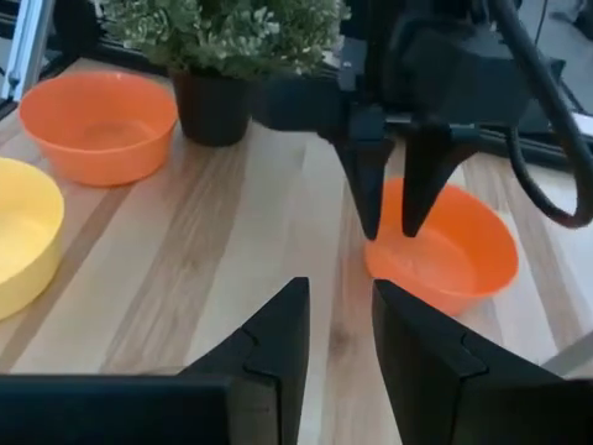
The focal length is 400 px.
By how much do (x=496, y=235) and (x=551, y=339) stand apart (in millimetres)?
90

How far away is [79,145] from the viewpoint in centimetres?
35.8

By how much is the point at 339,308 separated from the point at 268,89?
162 millimetres

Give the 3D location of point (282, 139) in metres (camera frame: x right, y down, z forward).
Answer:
(-0.015, -0.088, 0.425)

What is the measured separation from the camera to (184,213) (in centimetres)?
32.8

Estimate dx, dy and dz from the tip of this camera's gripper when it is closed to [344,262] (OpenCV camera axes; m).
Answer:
(0.026, 0.012, 0.213)

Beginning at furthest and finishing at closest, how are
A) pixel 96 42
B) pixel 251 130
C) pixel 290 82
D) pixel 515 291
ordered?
pixel 96 42 → pixel 251 130 → pixel 515 291 → pixel 290 82

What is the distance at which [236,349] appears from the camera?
0.218 feet

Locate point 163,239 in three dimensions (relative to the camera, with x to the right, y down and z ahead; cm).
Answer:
(-10.1, 1.3, 30.7)

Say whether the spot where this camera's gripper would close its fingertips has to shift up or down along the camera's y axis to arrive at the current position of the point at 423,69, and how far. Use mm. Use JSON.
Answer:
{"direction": "up", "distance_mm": 96}

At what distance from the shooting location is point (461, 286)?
0.317m

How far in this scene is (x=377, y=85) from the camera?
22.7 cm

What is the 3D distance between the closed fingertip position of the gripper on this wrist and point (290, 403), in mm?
42

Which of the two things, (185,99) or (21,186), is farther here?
(185,99)

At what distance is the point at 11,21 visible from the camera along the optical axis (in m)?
0.462

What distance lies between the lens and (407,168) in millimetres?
282

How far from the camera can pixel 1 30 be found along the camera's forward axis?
0.462m

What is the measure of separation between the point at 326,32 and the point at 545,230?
0.286 metres

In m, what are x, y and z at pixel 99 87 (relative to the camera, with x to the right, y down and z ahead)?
(-0.177, -0.121, 0.362)

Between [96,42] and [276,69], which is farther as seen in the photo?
[96,42]

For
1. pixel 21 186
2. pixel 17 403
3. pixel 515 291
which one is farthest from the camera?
pixel 515 291

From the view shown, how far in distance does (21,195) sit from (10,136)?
0.118 m

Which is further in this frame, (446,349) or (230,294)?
(230,294)

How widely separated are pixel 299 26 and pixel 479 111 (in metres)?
0.167

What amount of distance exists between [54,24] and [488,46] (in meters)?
0.449

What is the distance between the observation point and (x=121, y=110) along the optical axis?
0.376m

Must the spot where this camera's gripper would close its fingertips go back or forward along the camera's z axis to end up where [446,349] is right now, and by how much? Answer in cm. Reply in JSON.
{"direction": "back", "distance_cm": 4.2}
